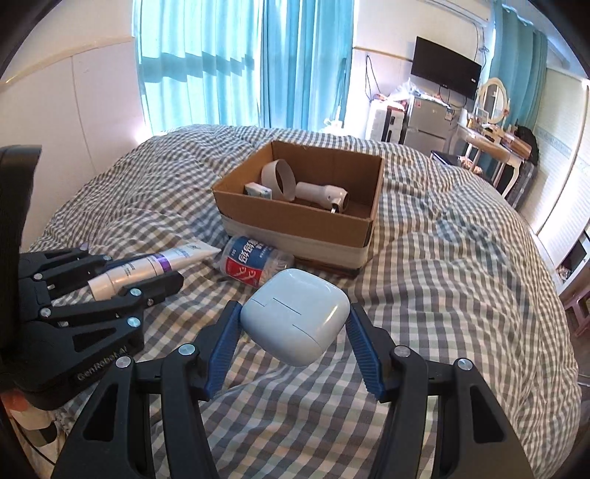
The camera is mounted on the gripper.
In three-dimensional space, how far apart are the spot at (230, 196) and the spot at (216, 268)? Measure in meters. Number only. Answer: 0.106
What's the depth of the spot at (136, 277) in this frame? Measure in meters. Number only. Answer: 0.128
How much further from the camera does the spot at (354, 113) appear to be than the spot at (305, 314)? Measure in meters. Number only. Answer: 1.862
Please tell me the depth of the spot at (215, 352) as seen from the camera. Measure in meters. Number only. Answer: 0.077
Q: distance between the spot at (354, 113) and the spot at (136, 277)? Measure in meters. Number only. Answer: 2.408
